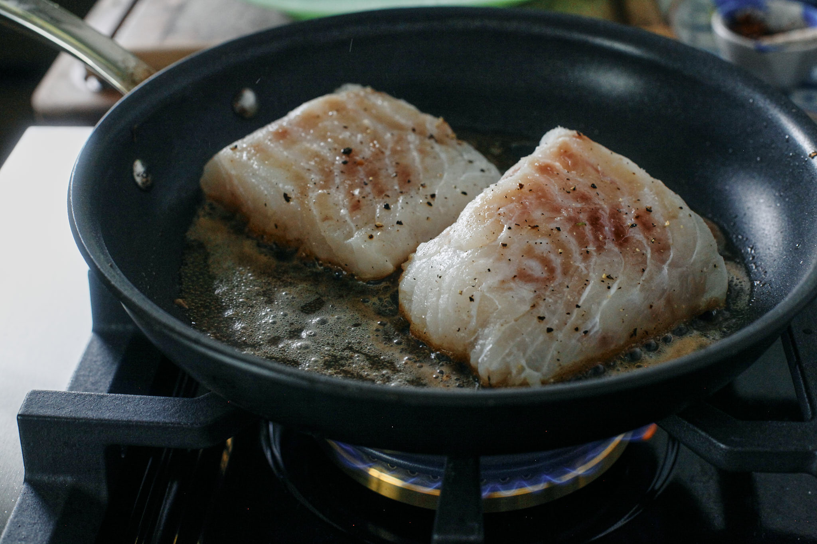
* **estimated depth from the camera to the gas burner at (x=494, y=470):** 35 cm
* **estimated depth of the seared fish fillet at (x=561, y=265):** 36 cm
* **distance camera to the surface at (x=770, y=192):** 41 cm
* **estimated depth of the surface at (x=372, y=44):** 47 cm
